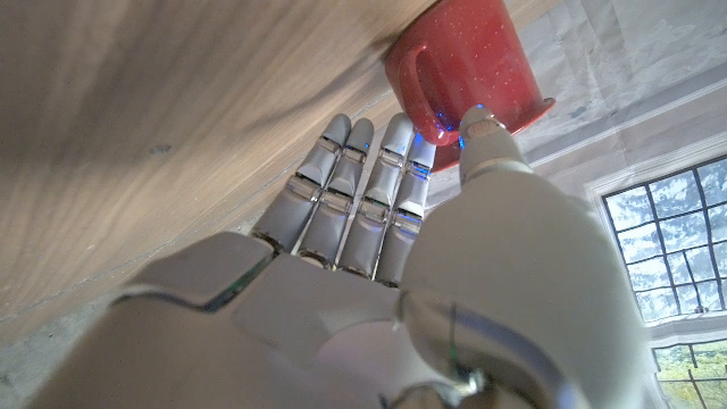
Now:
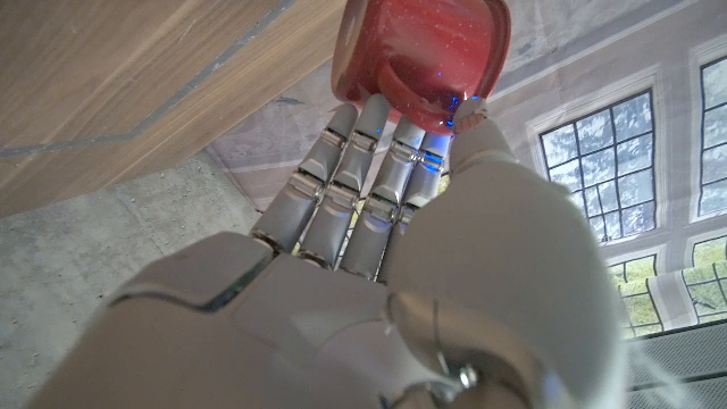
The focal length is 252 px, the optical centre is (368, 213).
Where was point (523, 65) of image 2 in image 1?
[576, 128]
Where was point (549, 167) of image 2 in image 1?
[617, 231]
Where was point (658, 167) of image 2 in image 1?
out of view
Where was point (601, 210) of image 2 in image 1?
[691, 278]
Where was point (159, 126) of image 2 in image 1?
[240, 210]
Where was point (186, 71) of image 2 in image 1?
[263, 183]
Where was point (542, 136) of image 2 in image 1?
[606, 199]
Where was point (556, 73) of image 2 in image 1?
[618, 134]
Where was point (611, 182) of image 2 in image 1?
[704, 248]
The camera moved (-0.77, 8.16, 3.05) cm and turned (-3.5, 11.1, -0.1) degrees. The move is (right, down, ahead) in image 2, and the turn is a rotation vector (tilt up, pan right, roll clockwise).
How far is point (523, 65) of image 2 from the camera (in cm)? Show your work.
In image 1: (576, 128)
Lens distortion: small, but non-square pixels can throw off triangulation
Depth by eye: about 44.1 cm
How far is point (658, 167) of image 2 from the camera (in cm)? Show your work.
In image 1: out of view, so can't triangulate
Depth by eye: about 46.4 cm
